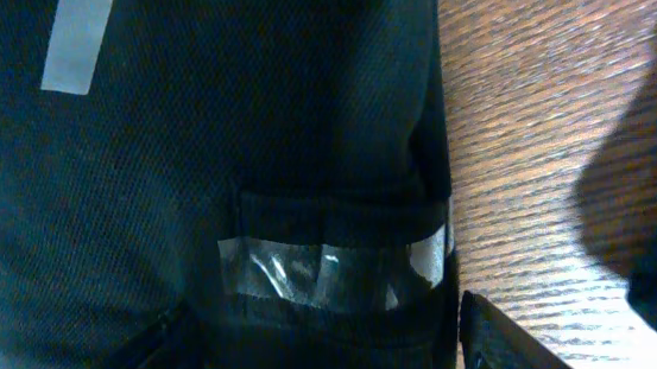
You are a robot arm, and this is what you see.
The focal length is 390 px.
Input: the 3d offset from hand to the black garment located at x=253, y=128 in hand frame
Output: left: 0.012 metres, then up: 0.048 metres, then forward: 0.003 metres
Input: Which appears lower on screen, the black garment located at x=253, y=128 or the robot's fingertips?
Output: the robot's fingertips
